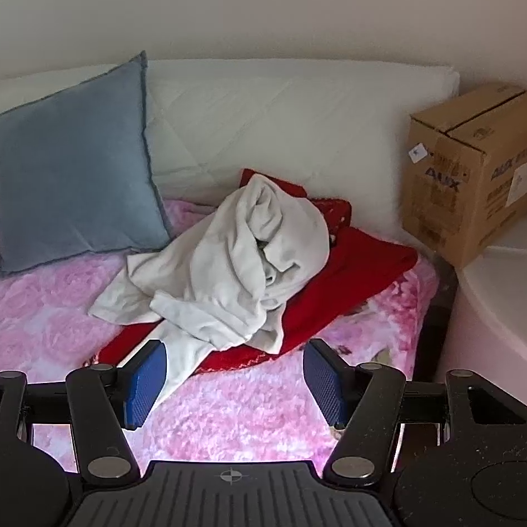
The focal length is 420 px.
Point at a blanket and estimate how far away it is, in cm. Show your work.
Position in the image: (220, 286)
Opposite edges: (149, 339), (326, 226)
Apparent size = sqrt((326 - 149)^2 + (339 - 226)^2) = 210 px
True size: about 38.3 cm
Distance = focal length * true size / apparent size = 420 * 38.3 / 210 = 76.6 cm
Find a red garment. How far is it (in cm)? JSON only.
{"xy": [363, 266], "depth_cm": 74.7}
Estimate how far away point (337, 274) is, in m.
0.742
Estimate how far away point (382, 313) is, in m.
0.716
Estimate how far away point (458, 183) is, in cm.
62.0
